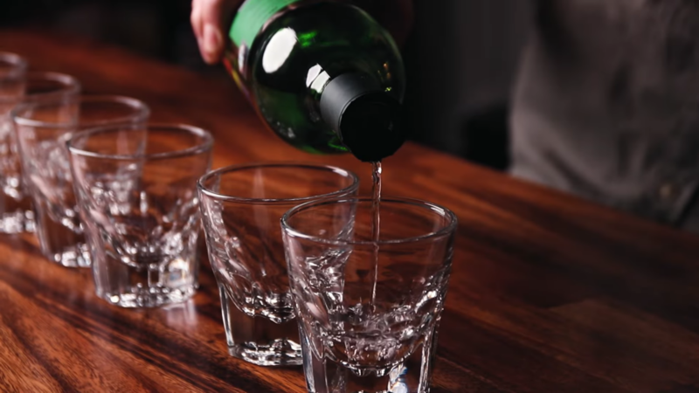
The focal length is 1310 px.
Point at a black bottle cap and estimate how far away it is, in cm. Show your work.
Position in the image: (363, 116)
Edge pixels: (333, 79), (392, 153)
Apparent size = sqrt((392 - 333)**2 + (153 - 79)**2) = 95 px
Actual size ~ 3.3 cm
Distance = focal length * actual size / apparent size = 1310 * 3.3 / 95 = 45.5 cm
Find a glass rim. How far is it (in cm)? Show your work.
Position in the image: (370, 200)
Edge pixels: (280, 221), (457, 221)
Apparent size = 457 - 280 = 177 px
Actual size ~ 6.1 cm
Distance = focal length * actual size / apparent size = 1310 * 6.1 / 177 = 45.1 cm
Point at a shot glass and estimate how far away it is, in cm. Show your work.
Position in the image: (259, 250)
Edge pixels: (249, 361), (268, 164)
Apparent size = sqrt((268 - 249)**2 + (361 - 164)**2) = 198 px
Actual size ~ 7.6 cm
Distance = focal length * actual size / apparent size = 1310 * 7.6 / 198 = 50.3 cm
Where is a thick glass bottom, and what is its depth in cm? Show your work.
Position in the image: (148, 296)
Edge pixels: (98, 295), (196, 291)
Apparent size = sqrt((196 - 98)**2 + (295 - 291)**2) = 98 px
Actual size ~ 4.2 cm
Distance = focal length * actual size / apparent size = 1310 * 4.2 / 98 = 56.1 cm
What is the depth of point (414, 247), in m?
0.438
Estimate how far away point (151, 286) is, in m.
0.561
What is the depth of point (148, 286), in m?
0.561
